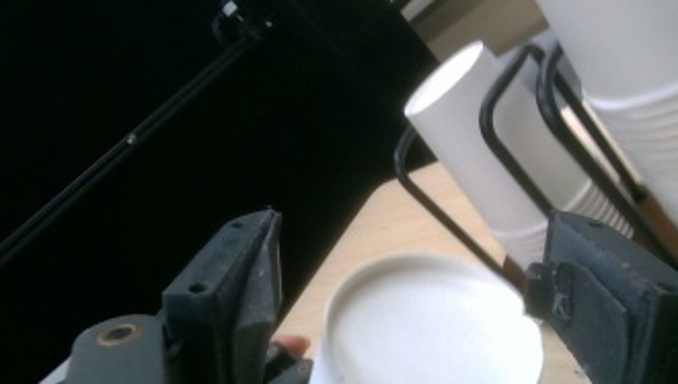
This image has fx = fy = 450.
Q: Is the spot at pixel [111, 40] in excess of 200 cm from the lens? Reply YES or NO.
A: NO.
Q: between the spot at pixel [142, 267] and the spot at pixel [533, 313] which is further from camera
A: The spot at pixel [142, 267].
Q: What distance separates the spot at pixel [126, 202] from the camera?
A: 110.6 cm.
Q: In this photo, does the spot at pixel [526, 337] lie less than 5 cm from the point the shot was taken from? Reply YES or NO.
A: NO.
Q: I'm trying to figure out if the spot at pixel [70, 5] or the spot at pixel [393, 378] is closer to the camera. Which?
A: The spot at pixel [393, 378].
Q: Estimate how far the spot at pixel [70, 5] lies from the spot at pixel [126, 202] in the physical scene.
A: 45.7 cm.
